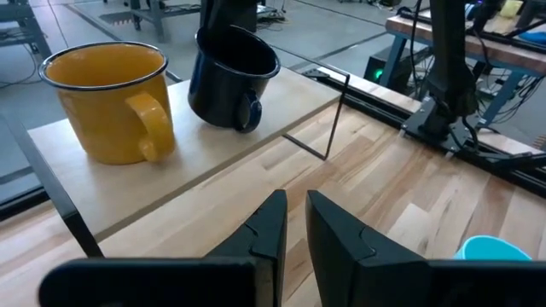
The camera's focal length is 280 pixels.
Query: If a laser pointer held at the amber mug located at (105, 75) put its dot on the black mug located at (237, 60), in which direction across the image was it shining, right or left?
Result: right
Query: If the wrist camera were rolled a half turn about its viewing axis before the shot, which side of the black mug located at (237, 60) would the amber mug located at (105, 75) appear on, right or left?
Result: right
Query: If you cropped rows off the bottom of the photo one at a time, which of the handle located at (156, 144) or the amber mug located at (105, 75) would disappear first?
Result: the handle
